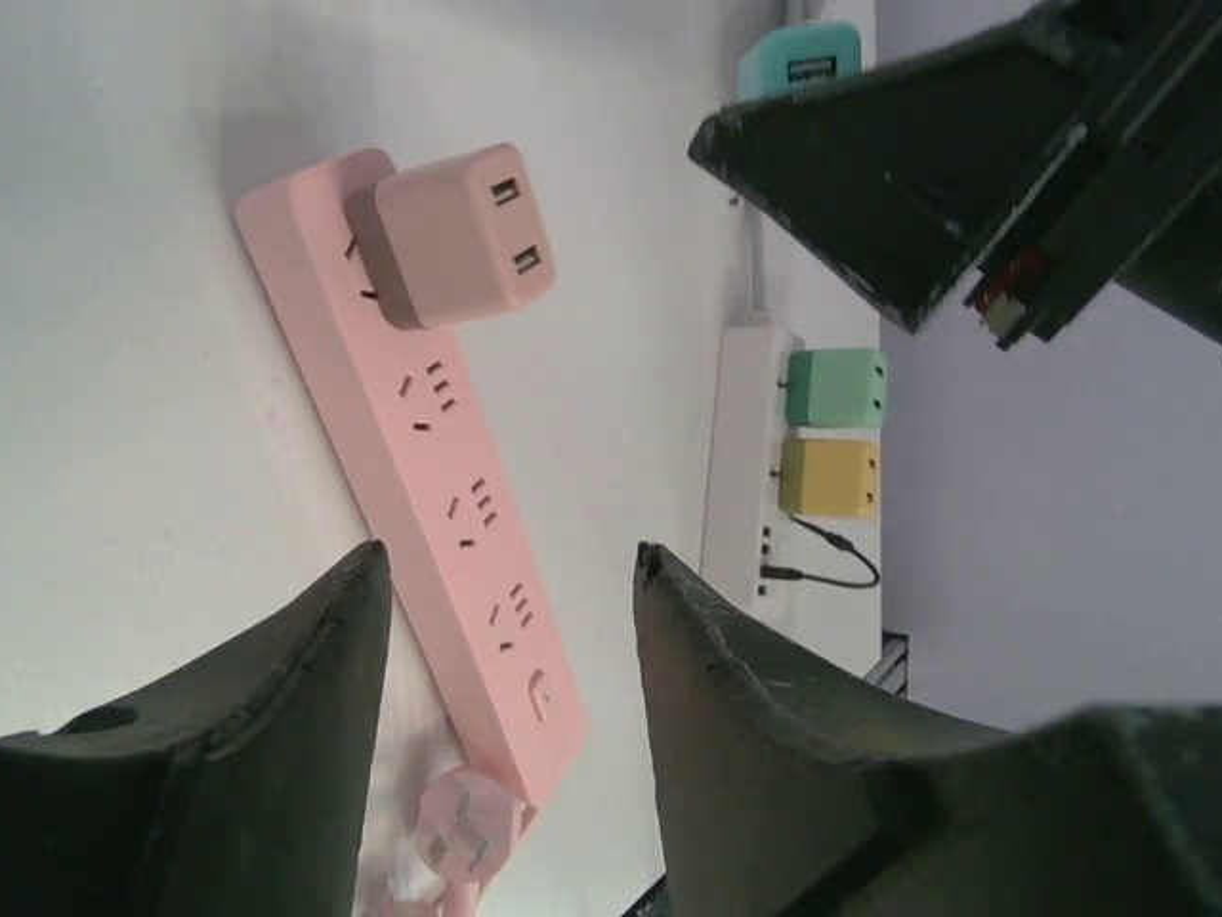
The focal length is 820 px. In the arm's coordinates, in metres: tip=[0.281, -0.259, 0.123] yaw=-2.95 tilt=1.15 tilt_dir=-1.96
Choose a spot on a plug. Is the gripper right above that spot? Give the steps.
Plug: at (445, 220)
Spot straight below the gripper: (189, 525)
Gap right in the picture ≈ 0.037 m
Gap up in the picture ≈ 0.079 m
Picture right, in the arm's axes = (cos(yaw), sin(yaw)) = (cos(-2.95), sin(-2.95)) = (-0.982, -0.190)
Picture up, in the arm's axes = (-sin(yaw), cos(yaw)) = (0.190, -0.982)
Move = gap right × picture right + gap up × picture up = 0.037 × (-0.982, -0.190) + 0.079 × (0.190, -0.982) = (-0.021, -0.085) m
Goal = tip + move = (0.281, -0.259) + (-0.021, -0.085) = (0.260, -0.344) m
Length of the move = √((-0.021)² + (-0.085)²) = 0.088 m
Lined up (within 0.02 m)? 0.088 ≥ 0.02, so no
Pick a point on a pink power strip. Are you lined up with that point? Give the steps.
Pink power strip: at (388, 377)
Spot straight below the gripper: (189, 525)
Gap right in the picture ≈ 0.046 m
Gap up in the picture ≈ 0.041 m
Picture right, in the arm's axes = (cos(yaw), sin(yaw)) = (cos(-2.95), sin(-2.95)) = (-0.982, -0.190)
Picture up, in the arm's axes = (-sin(yaw), cos(yaw)) = (0.190, -0.982)
Move = gap right × picture right + gap up × picture up = 0.046 × (-0.982, -0.190) + 0.041 × (0.190, -0.982) = (-0.037, -0.049) m
Goal = tip + move = (0.281, -0.259) + (-0.037, -0.049) = (0.244, -0.308) m
Length of the move = √((-0.037)² + (-0.049)²) = 0.061 m
Lined up (within 0.02 m)? 0.061 ≥ 0.02, so no
